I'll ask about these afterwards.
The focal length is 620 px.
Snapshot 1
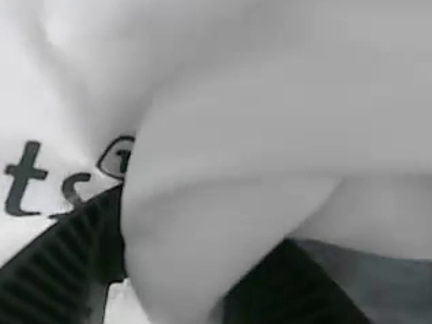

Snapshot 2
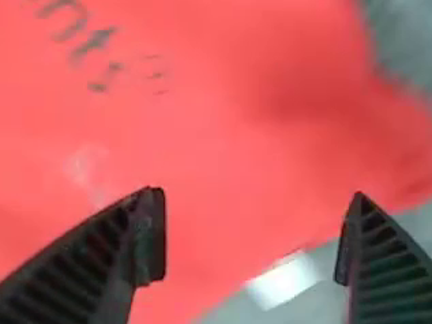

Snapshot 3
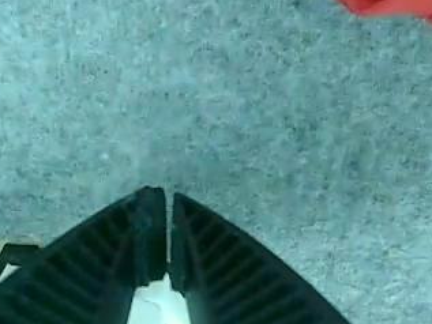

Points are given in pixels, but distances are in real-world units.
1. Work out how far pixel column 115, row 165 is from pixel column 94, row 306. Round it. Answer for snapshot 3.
About 5 in, straight-line.
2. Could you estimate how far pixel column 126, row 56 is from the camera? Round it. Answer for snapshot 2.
Roughly 8 in.
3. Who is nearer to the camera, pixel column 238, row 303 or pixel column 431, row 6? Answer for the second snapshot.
Pixel column 431, row 6 is nearer.
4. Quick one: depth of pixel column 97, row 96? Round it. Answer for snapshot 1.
6 in.
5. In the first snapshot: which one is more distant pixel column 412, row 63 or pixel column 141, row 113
Pixel column 141, row 113 is more distant.
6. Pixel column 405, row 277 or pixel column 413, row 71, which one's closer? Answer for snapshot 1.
The closer one is pixel column 413, row 71.
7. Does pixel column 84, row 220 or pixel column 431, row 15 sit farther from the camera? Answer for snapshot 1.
Pixel column 84, row 220 is further.
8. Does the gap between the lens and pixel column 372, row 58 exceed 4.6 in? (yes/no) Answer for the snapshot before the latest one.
yes
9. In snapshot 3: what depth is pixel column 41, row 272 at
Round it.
Close to 4 in.
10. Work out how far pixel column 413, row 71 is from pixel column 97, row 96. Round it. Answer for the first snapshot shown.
Just about 3 in.
